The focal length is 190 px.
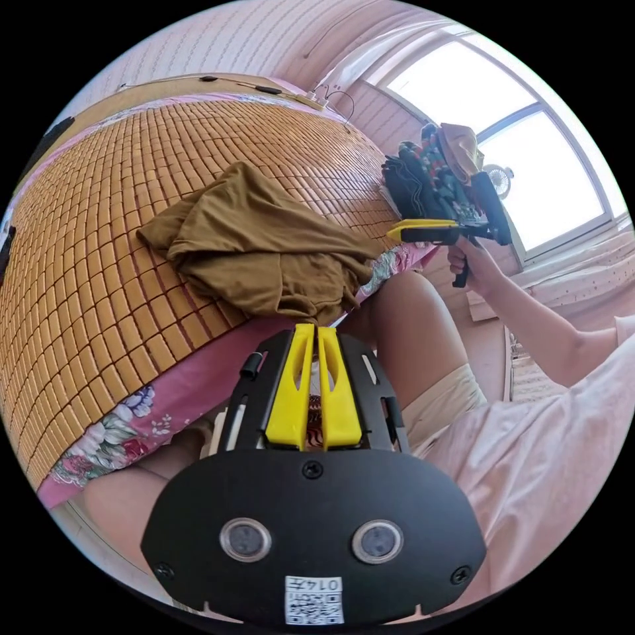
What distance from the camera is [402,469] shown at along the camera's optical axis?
0.044 metres

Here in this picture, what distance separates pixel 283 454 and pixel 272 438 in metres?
0.011

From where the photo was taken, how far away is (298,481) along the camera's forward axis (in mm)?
42

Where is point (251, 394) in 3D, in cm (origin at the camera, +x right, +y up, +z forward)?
(-3.0, -3.0, 7.3)

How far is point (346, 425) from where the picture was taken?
6.4 centimetres

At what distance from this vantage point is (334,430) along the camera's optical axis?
0.204 ft

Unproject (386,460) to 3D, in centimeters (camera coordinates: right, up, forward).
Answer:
(2.0, -4.3, 4.7)

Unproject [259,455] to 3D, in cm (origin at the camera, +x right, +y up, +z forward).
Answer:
(-2.0, -4.1, 4.8)

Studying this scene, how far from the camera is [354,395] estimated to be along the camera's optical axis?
0.076 meters

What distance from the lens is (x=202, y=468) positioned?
41mm

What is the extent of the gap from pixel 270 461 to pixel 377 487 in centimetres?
3.3

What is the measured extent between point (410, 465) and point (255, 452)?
0.050m

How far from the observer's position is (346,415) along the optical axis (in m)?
0.068

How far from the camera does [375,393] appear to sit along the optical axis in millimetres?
76

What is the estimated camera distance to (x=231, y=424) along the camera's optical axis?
0.201ft

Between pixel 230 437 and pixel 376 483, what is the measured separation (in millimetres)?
52
